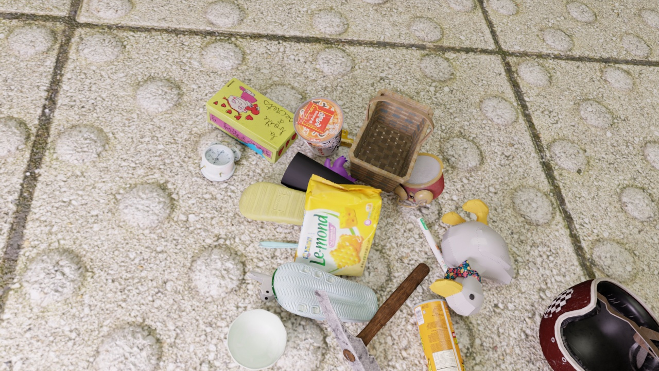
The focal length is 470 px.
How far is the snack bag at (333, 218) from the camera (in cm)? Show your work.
Opposite edges: (353, 184), (333, 274)
True size across the view ~ 19.8 cm
Apparent size = sqrt((353 - 333)**2 + (274 - 184)**2) = 92 px
Distance = focal length * true size / apparent size = 470 * 19.8 / 92 = 101.2 cm
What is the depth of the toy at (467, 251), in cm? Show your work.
Opposite edges: (472, 200), (472, 314)
True size across the view ~ 25.9 cm
Apparent size = 314 - 200 = 114 px
Distance = focal length * true size / apparent size = 470 * 25.9 / 114 = 106.8 cm
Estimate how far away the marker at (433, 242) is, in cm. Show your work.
Opposite edges: (418, 217), (446, 271)
True size across the view ~ 14.8 cm
Apparent size = sqrt((446 - 418)**2 + (271 - 217)**2) = 61 px
Distance = focal length * true size / apparent size = 470 * 14.8 / 61 = 114.0 cm
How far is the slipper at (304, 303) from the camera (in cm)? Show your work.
Opposite edges: (271, 277), (374, 315)
True size across the view ~ 23.2 cm
Apparent size = sqrt((374 - 271)**2 + (315 - 277)**2) = 110 px
Distance = focal length * true size / apparent size = 470 * 23.2 / 110 = 99.1 cm
